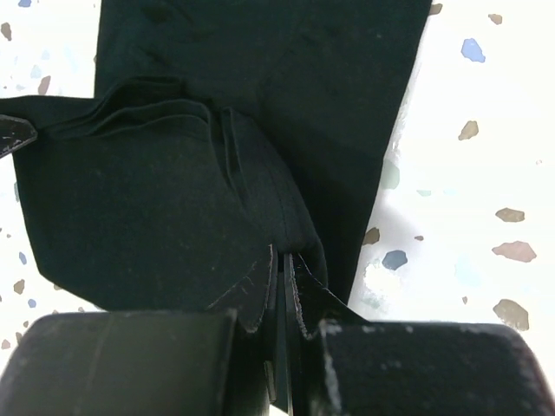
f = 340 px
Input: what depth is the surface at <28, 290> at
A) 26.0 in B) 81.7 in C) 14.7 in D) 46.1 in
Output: C) 14.7 in
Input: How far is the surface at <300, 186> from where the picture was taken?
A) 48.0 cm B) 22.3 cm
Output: B) 22.3 cm
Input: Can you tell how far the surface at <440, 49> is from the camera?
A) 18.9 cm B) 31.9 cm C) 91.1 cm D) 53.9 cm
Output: A) 18.9 cm
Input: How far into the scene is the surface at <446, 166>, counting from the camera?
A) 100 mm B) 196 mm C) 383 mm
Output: B) 196 mm
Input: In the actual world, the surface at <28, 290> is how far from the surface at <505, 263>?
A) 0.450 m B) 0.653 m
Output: A) 0.450 m
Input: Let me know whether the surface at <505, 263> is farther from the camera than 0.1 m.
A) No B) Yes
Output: B) Yes
